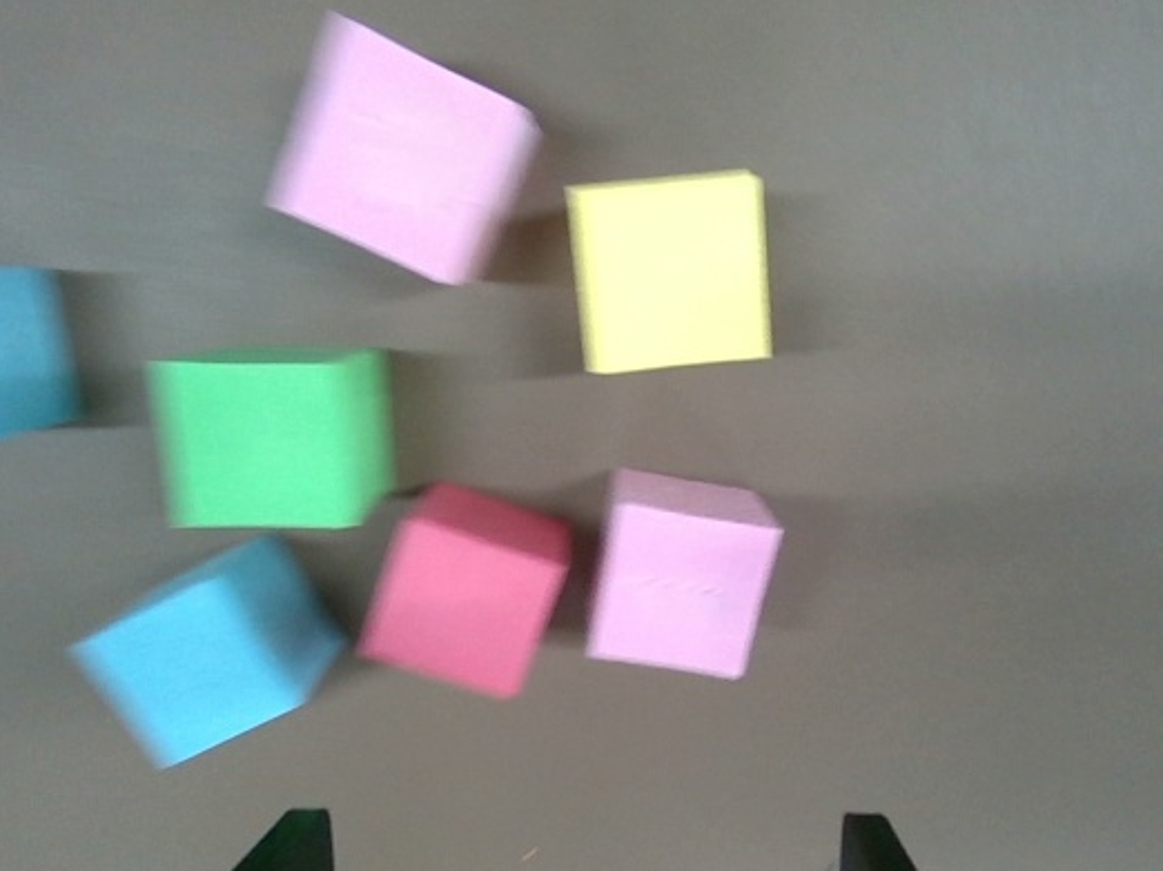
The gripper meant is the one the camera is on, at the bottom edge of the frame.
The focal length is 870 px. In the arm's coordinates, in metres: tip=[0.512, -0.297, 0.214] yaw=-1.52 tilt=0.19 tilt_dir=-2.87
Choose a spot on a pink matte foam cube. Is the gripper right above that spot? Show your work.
Pink matte foam cube: at (689, 546)
Spot straight below the gripper: (593, 537)
Error right in the picture ≈ 0.037 m
Error up in the picture ≈ 0.012 m
Picture right, in the arm's axes = (cos(yaw), sin(yaw)) = (cos(-1.52), sin(-1.52)) = (0.051, -0.999)
Picture up, in the arm's axes = (-sin(yaw), cos(yaw)) = (0.999, 0.051)
Move = error right * picture right + error up * picture up = 0.037 * (0.051, -0.999) + 0.012 * (0.999, 0.051) = (0.014, -0.036) m
Goal = tip + move = (0.512, -0.297) + (0.014, -0.036) = (0.526, -0.333) m
Length of the move = sqrt(0.014^2 + (-0.036)^2) = 0.039 m
Lined up (within 0.02 m)? 0.039 >= 0.02, so no
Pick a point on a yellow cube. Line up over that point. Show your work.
Yellow cube: at (669, 248)
Spot straight below the gripper: (593, 537)
Error right in the picture ≈ 0.030 m
Error up in the picture ≈ 0.119 m
Picture right, in the arm's axes = (cos(yaw), sin(yaw)) = (cos(-1.52), sin(-1.52)) = (0.051, -0.999)
Picture up, in the arm's axes = (-sin(yaw), cos(yaw)) = (0.999, 0.051)
Move = error right * picture right + error up * picture up = 0.030 * (0.051, -0.999) + 0.119 * (0.999, 0.051) = (0.120, -0.024) m
Goal = tip + move = (0.512, -0.297) + (0.120, -0.024) = (0.632, -0.321) m
Length of the move = sqrt(0.120^2 + (-0.024)^2) = 0.122 m
Lined up already (within 0.02 m)? 0.122 >= 0.02, so no
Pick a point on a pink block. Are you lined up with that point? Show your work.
Pink block: at (406, 157)
Spot straight below the gripper: (593, 537)
Error right in the picture ≈ -0.056 m
Error up in the picture ≈ 0.149 m
Picture right, in the arm's axes = (cos(yaw), sin(yaw)) = (cos(-1.52), sin(-1.52)) = (0.051, -0.999)
Picture up, in the arm's axes = (-sin(yaw), cos(yaw)) = (0.999, 0.051)
Move = error right * picture right + error up * picture up = -0.056 * (0.051, -0.999) + 0.149 * (0.999, 0.051) = (0.146, 0.064) m
Goal = tip + move = (0.512, -0.297) + (0.146, 0.064) = (0.658, -0.233) m
Length of the move = sqrt(0.146^2 + 0.064^2) = 0.159 m
Lined up (within 0.02 m)? 0.159 >= 0.02, so no
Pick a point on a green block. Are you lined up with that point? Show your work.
Green block: at (272, 435)
Spot straight below the gripper: (593, 537)
Error right in the picture ≈ -0.110 m
Error up in the picture ≈ 0.059 m
Picture right, in the arm's axes = (cos(yaw), sin(yaw)) = (cos(-1.52), sin(-1.52)) = (0.051, -0.999)
Picture up, in the arm's axes = (-sin(yaw), cos(yaw)) = (0.999, 0.051)
Move = error right * picture right + error up * picture up = -0.110 * (0.051, -0.999) + 0.059 * (0.999, 0.051) = (0.053, 0.113) m
Goal = tip + move = (0.512, -0.297) + (0.053, 0.113) = (0.565, -0.184) m
Length of the move = sqrt(0.053^2 + 0.113^2) = 0.125 m
Lined up (within 0.02 m)? 0.125 >= 0.02, so no
